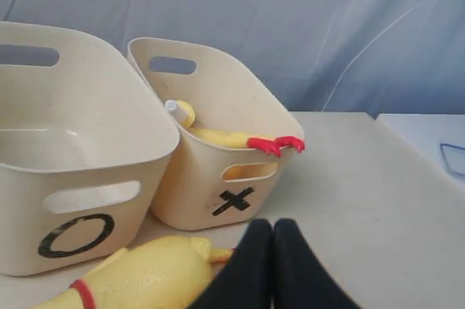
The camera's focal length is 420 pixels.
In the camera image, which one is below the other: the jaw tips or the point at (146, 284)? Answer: the point at (146, 284)
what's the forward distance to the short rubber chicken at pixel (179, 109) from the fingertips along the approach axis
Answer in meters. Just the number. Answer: 0.361
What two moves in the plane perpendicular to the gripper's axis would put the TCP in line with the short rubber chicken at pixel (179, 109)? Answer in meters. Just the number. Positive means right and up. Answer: [-0.106, -0.067]
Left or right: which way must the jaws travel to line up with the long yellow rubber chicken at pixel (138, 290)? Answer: left
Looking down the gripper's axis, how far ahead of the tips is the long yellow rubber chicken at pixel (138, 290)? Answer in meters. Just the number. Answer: 0.189
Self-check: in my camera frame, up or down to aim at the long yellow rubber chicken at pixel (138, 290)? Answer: down
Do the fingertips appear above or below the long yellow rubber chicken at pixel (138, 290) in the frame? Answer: above
